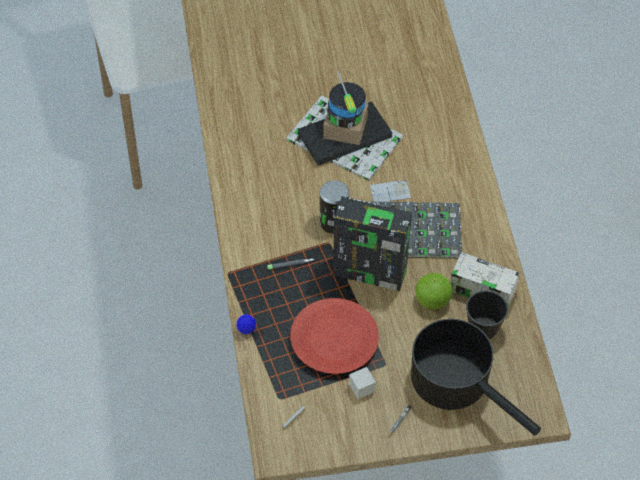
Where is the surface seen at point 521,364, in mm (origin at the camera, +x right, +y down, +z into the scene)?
(433, 267, 3233)

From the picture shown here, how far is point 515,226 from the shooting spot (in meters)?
4.420

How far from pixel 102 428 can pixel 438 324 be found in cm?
121.8

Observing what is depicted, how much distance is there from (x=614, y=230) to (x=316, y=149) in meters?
1.253

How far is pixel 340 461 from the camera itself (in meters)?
3.094

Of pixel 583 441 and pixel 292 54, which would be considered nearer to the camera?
pixel 292 54

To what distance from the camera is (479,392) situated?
3.152 meters

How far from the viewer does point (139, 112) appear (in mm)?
4664

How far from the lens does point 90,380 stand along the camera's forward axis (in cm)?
410.5

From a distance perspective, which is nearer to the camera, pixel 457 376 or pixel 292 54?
pixel 457 376

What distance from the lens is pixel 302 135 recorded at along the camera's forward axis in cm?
356.0

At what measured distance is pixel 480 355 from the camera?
3.226m

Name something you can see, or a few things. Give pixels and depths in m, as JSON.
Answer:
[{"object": "box", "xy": [371, 243], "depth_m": 3.224}, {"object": "cube", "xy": [362, 383], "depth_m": 3.156}]

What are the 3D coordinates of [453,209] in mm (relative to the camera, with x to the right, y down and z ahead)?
(307, -70, 3461)

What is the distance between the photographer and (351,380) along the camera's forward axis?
3172mm

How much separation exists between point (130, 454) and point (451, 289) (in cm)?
114.5

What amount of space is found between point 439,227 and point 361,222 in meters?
0.312

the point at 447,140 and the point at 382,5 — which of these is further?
the point at 382,5
